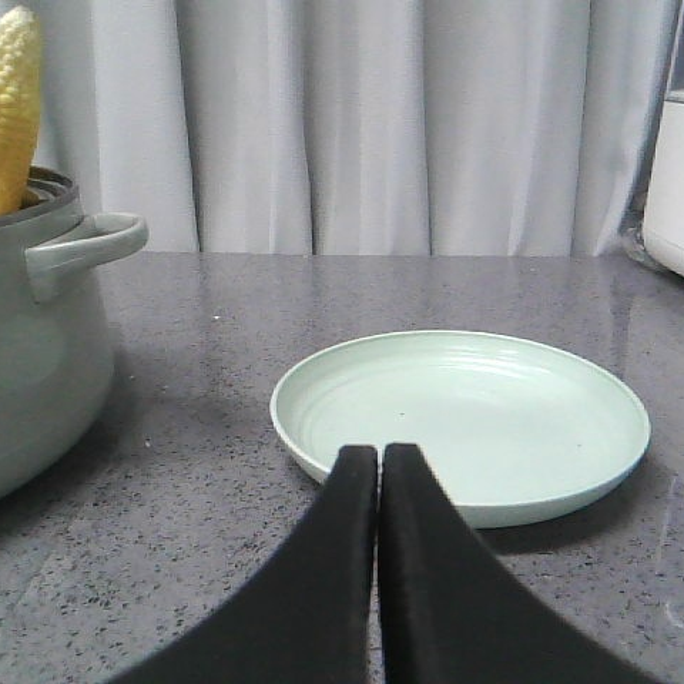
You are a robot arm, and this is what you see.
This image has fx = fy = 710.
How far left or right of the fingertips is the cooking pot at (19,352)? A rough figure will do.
15 cm to the left

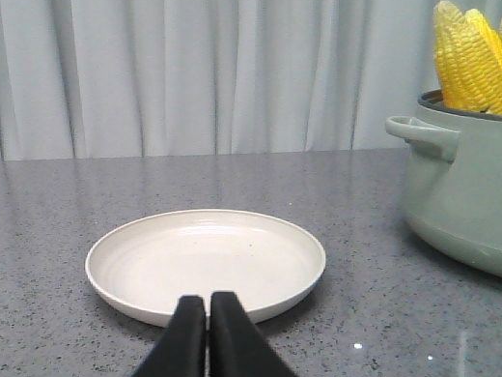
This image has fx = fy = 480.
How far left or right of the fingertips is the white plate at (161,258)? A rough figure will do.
3 cm to the left

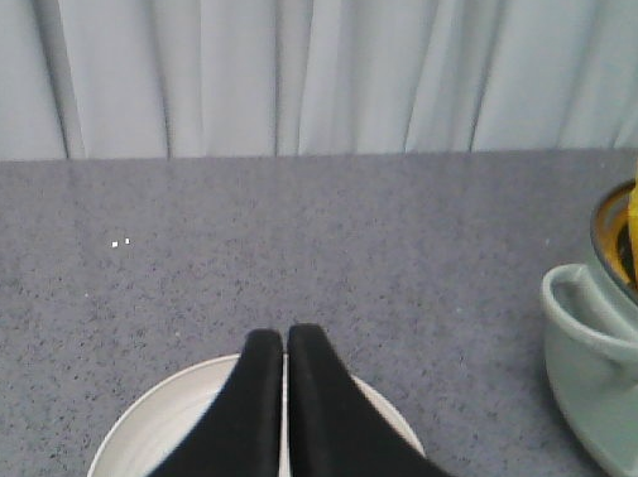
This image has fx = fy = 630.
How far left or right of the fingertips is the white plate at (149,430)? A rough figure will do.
8 cm to the left

